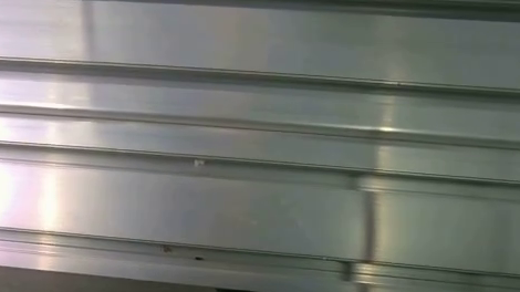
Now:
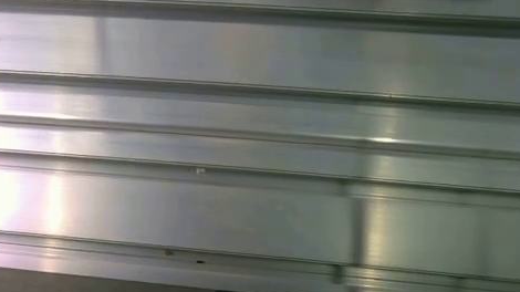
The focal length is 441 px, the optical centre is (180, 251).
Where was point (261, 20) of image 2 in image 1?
[257, 4]
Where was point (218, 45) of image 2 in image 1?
[213, 30]
